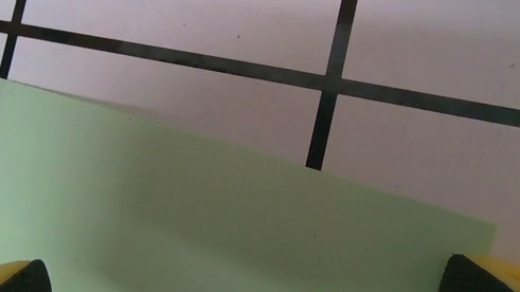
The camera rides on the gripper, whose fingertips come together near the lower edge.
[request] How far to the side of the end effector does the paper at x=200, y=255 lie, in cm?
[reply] 1.2 centimetres left or so.
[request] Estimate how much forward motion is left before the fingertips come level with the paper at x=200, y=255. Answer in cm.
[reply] I'd say 1.4 centimetres.
